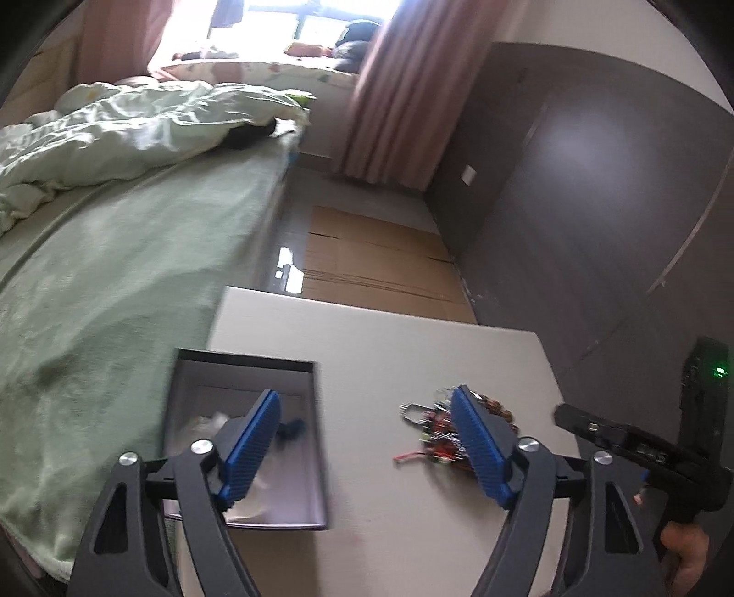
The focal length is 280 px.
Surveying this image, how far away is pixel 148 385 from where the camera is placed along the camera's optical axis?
185mm

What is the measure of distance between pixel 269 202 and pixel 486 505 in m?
0.610

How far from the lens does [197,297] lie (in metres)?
0.263

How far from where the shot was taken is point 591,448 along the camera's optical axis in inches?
18.80

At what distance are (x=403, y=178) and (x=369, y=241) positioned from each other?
0.642 metres

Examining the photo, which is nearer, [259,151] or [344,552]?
[344,552]

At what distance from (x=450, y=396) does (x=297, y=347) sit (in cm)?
16.5

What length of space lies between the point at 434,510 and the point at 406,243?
1.217m

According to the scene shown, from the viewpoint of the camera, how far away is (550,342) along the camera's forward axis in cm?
70.7

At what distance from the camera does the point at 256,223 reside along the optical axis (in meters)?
0.420

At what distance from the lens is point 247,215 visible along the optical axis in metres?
0.396

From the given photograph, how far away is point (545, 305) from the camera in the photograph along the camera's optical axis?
74.3cm

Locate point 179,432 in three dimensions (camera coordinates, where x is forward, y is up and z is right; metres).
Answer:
(0.143, -0.077, -0.123)

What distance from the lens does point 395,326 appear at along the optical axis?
0.322 metres

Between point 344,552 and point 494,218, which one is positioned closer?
point 344,552

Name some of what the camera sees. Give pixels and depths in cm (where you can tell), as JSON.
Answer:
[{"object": "grey box", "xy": [317, 441], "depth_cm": 16.2}, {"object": "bed", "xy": [115, 276]}]

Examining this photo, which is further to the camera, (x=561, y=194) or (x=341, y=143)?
(x=341, y=143)

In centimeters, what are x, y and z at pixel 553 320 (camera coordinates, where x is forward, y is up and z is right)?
(70.7, -1.6, 55.6)
